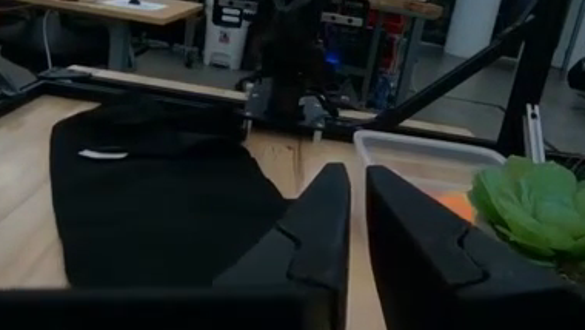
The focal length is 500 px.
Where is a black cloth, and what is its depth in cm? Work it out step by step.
Pixel: (165, 210)
Edges: (53, 194), (276, 190)
Size in the image = sqrt((276 - 53)^2 + (194 - 190)^2) = 223 px
Actual size ≈ 22.5 cm
Distance from the camera = focal length * actual size / size in the image = 500 * 22.5 / 223 = 50.4 cm
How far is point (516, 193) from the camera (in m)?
0.29
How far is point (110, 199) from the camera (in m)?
0.48
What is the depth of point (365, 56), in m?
3.46
